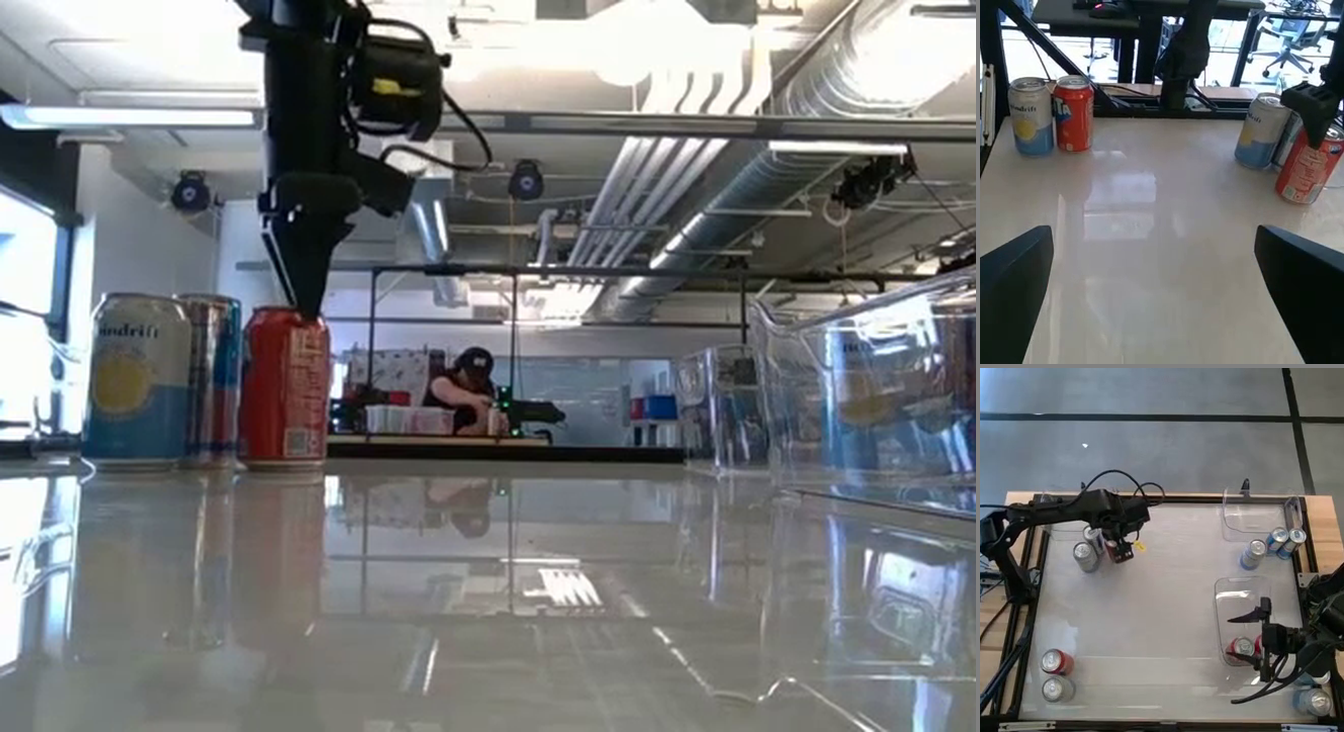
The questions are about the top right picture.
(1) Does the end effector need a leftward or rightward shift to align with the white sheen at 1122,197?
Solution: Left.
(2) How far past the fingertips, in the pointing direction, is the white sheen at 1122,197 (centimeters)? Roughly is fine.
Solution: 37 centimeters.
